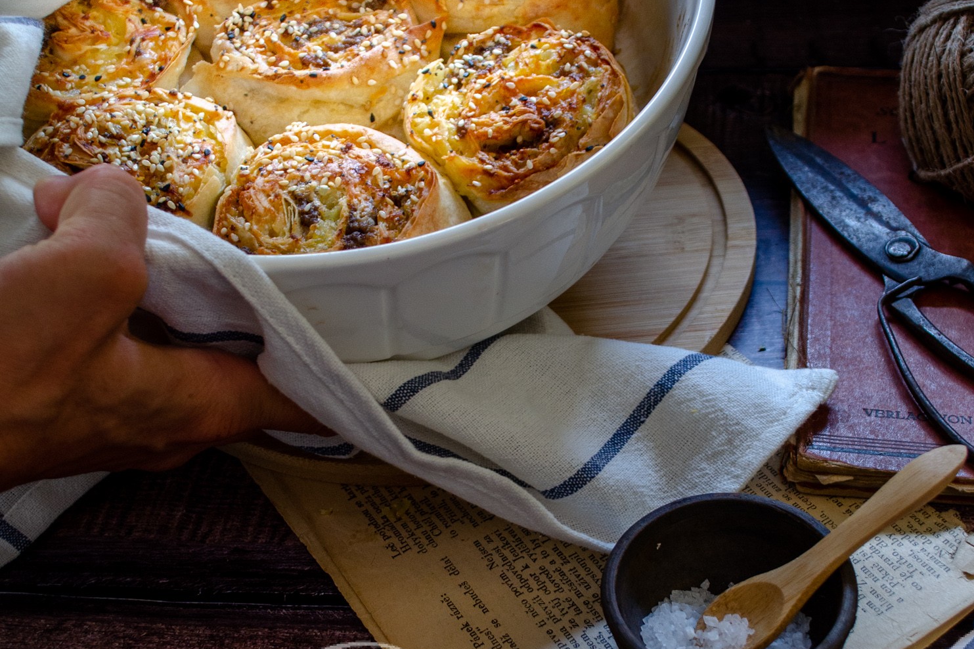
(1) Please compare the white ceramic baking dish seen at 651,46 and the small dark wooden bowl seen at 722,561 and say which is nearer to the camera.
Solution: The small dark wooden bowl, I think.
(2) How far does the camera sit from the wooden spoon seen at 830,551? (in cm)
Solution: That's 51.7 cm.
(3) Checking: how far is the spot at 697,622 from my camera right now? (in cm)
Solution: Roughly 53.2 cm.
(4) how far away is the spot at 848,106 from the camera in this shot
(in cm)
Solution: Around 72.5 cm.
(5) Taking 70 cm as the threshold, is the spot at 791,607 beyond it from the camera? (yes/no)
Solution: no
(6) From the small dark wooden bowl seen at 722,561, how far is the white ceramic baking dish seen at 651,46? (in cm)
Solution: Best guess: 20.8 cm.
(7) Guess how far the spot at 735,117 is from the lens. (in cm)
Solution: Maybe 73.5 cm.
